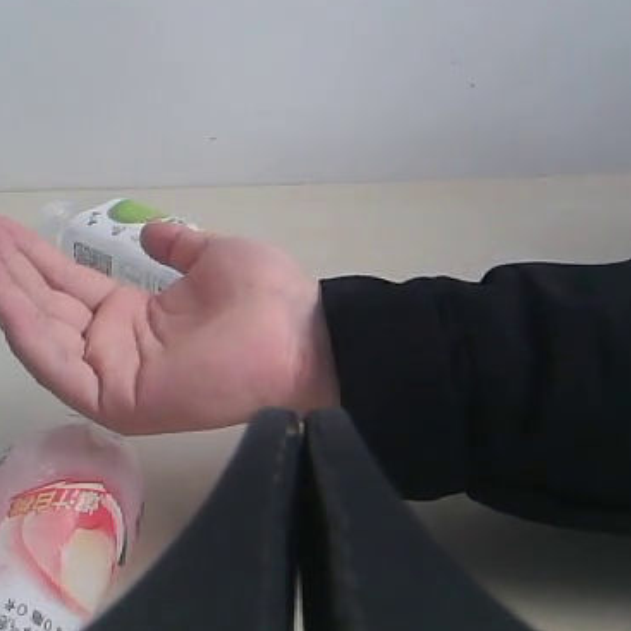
- the pink-white bottle near (23, 561) offset from gripper (L/R): Left: 3.6 inches.
- tool tip to the pink-white bottle near (23, 561) along axis: 5.4 inches.
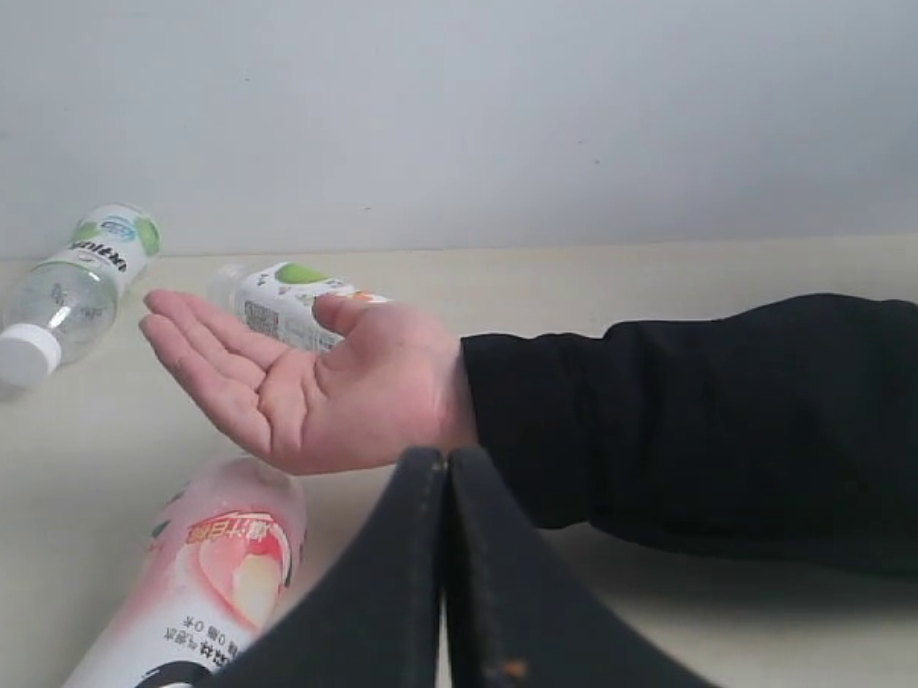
- the pink-white bottle near (207, 567) offset from gripper (L/R): Left: 3.6 inches.
- tool tip to the pink-white bottle near (207, 567) along axis: 5.7 inches.
